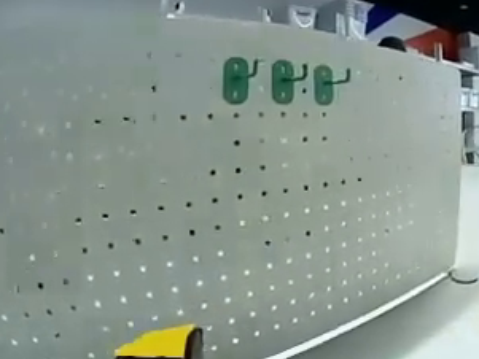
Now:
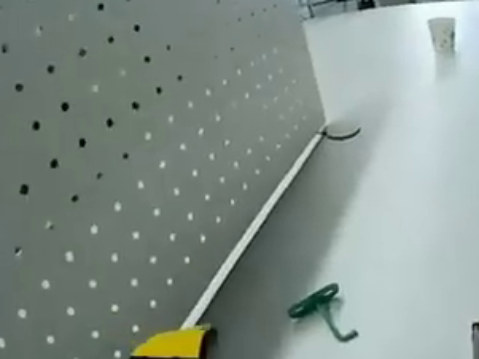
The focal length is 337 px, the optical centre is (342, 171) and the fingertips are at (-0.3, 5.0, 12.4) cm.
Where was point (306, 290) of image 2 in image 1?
out of view
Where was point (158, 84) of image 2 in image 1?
[341, 200]
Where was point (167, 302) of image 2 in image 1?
[269, 337]
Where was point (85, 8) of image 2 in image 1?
[315, 136]
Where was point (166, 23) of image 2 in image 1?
[362, 161]
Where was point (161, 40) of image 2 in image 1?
[356, 171]
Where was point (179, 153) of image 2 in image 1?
[339, 247]
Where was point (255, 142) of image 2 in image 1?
[393, 260]
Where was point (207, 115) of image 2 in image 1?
[367, 230]
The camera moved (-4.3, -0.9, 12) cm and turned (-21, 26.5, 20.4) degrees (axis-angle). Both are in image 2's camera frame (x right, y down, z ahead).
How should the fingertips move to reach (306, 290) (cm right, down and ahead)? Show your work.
In image 1: out of view, so can't triangulate
Estimated depth ≈ 26.9 cm
Right of the camera ≈ -3.0 cm
Down from the camera ≈ 10.0 cm
From the fingertips = (right, down, depth) - fingertips = (-3.0, 10.0, 26.9) - (-0.3, 5.0, 12.4) = (-2.7, 5.0, 14.5) cm
Is that point where the fingertips would close? no
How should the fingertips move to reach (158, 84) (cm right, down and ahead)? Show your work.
In image 1: (341, 200)
Lens distortion: too large to triangulate
Estimated depth ≈ 22.2 cm
Right of the camera ≈ -13.9 cm
Down from the camera ≈ -6.6 cm
From the fingertips = (right, down, depth) - fingertips = (-13.9, -6.6, 22.2) - (-0.3, 5.0, 12.4) = (-13.6, -11.6, 9.8) cm
Is that point where the fingertips would close? no
